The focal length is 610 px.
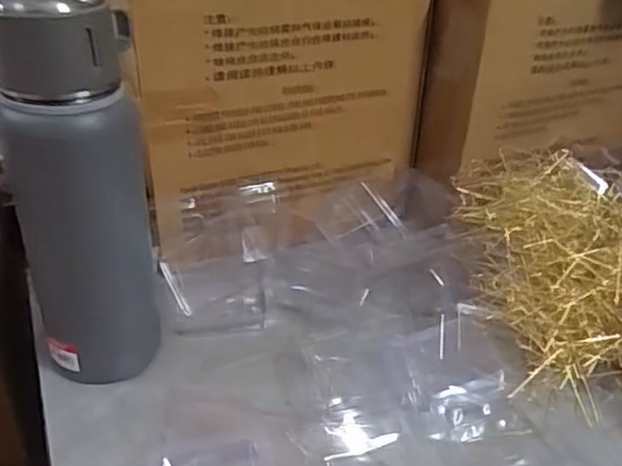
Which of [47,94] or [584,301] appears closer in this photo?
[47,94]

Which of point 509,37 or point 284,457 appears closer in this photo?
point 284,457

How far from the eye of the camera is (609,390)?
465mm

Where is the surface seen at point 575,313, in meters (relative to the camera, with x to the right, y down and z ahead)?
(0.203, 0.062, 0.459)

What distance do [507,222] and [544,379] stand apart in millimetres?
128

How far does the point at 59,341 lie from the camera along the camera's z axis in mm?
460

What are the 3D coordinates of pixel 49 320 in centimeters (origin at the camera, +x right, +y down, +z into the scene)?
(-18.8, 6.3, 45.6)

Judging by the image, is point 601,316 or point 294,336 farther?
point 294,336

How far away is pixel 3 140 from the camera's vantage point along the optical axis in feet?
1.272

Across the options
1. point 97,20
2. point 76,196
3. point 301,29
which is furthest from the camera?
point 301,29

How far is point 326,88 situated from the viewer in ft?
1.883

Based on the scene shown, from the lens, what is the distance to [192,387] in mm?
472

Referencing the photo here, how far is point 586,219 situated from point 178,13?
36.5 cm

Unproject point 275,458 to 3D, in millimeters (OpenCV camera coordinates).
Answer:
(-23, 152, 416)

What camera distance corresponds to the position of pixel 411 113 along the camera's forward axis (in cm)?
63.2

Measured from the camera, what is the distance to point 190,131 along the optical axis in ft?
1.740

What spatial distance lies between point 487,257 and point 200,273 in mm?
257

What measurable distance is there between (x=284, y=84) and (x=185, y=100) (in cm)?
9.1

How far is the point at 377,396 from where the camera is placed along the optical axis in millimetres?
463

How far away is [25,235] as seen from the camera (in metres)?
0.428

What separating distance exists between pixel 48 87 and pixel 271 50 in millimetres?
221

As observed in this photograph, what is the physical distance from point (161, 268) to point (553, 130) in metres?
0.443

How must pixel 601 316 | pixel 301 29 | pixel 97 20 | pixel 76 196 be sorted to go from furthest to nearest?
1. pixel 301 29
2. pixel 601 316
3. pixel 76 196
4. pixel 97 20
